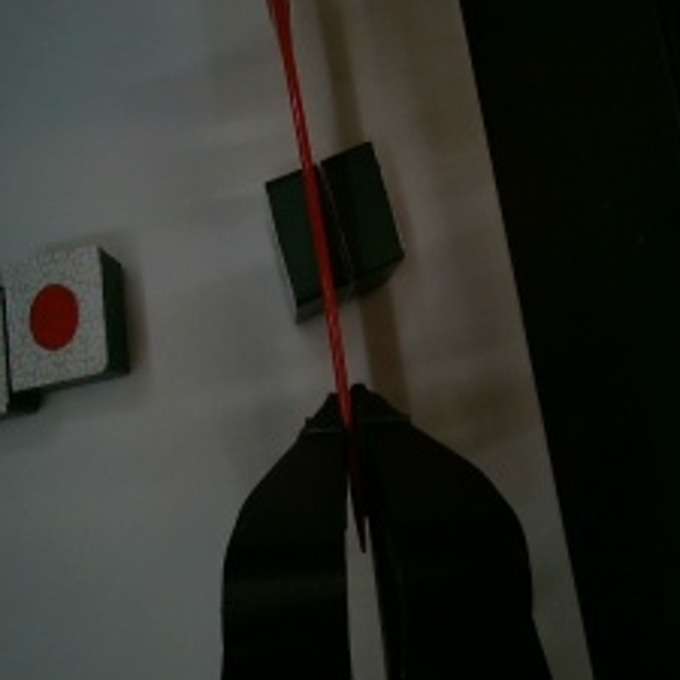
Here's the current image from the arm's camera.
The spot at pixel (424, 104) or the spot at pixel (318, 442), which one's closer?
The spot at pixel (318, 442) is the nearer one.

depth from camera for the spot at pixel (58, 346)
That's 6.7 inches.

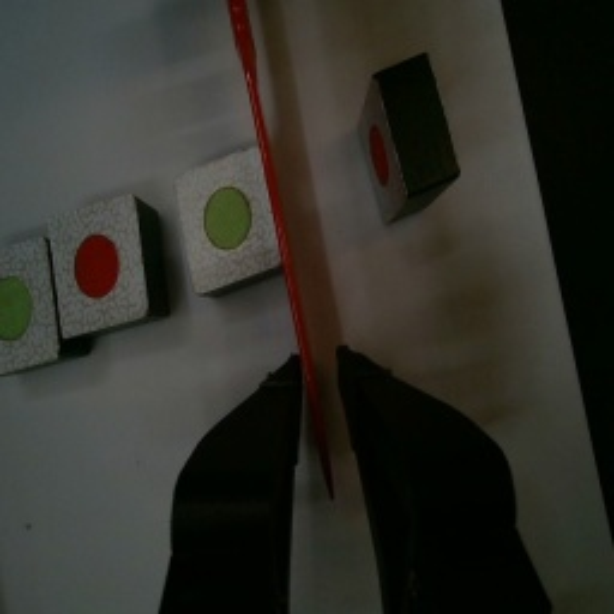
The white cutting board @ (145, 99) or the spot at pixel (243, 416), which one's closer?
The spot at pixel (243, 416) is the nearer one.

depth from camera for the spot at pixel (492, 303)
That's 6.3 inches.

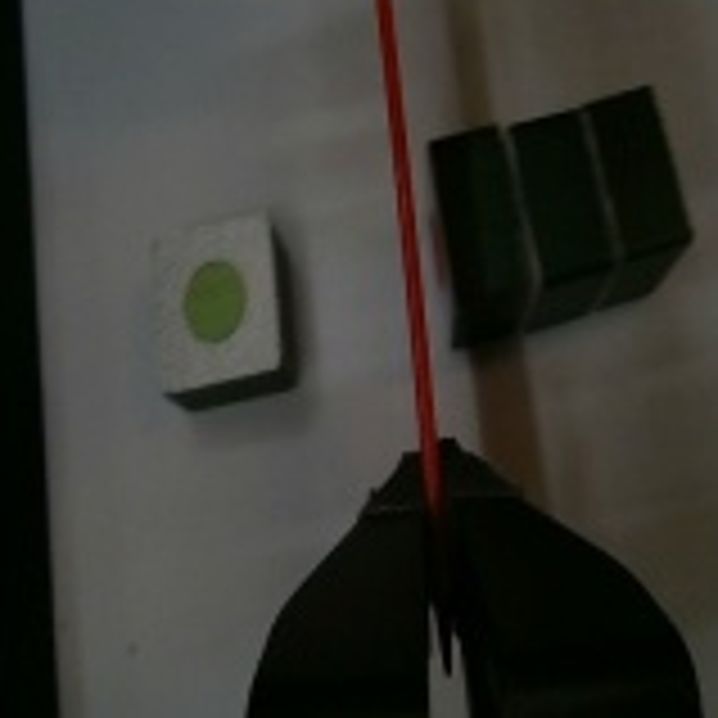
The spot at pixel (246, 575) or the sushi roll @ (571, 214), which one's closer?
The sushi roll @ (571, 214) is the nearer one.

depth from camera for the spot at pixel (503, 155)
That's 7.2 inches.

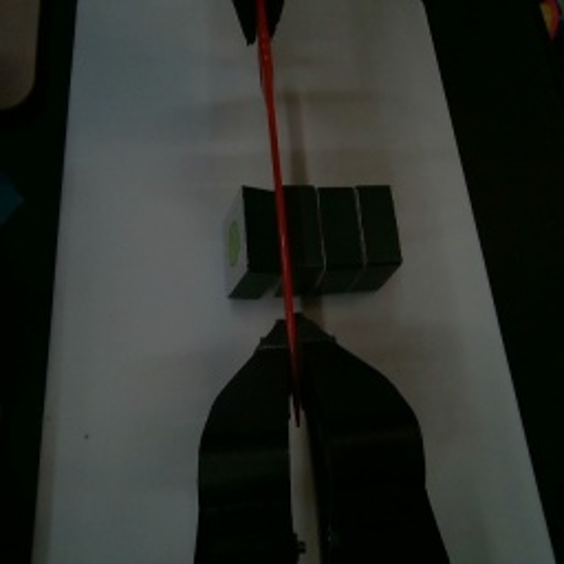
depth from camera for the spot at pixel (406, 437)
That's 2.9 inches.

